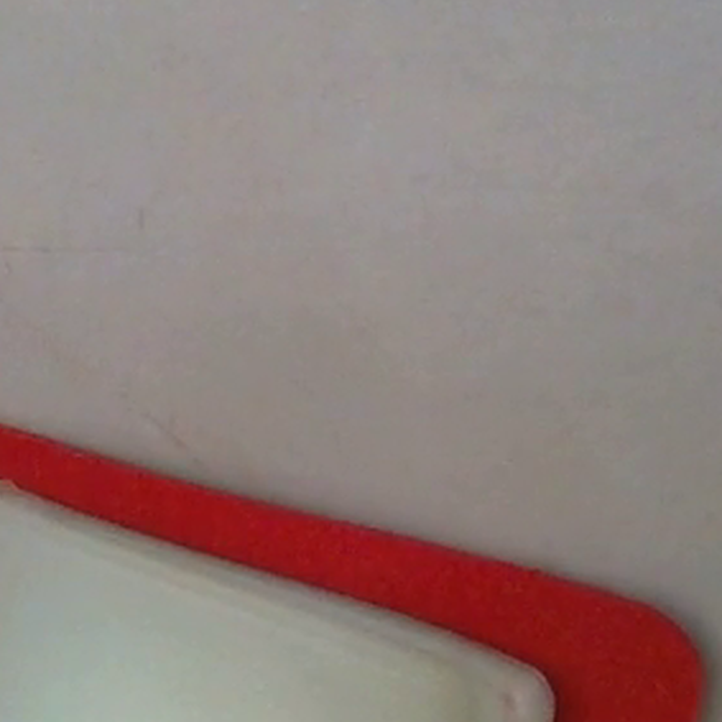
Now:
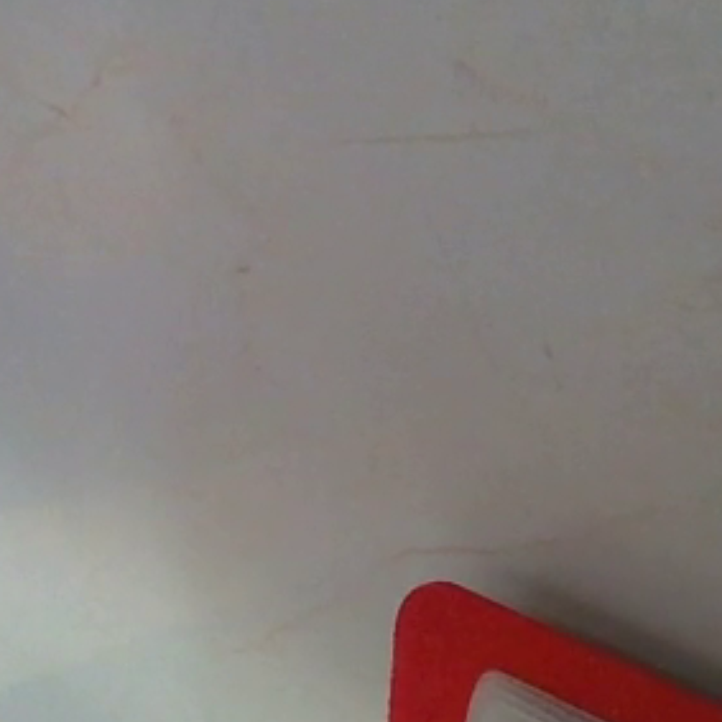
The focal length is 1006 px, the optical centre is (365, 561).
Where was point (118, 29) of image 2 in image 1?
out of view
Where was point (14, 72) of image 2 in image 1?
out of view
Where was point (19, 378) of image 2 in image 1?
out of view
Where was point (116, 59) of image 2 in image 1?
out of view
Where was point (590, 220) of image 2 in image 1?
out of view
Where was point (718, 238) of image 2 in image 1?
out of view
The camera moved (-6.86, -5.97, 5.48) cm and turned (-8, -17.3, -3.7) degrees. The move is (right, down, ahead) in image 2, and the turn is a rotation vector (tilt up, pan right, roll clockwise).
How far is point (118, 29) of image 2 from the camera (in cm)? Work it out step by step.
In image 1: out of view, so can't triangulate
Depth by eye ≈ 14.2 cm
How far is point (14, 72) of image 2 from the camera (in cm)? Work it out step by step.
In image 1: out of view, so can't triangulate
Depth by eye ≈ 16.8 cm
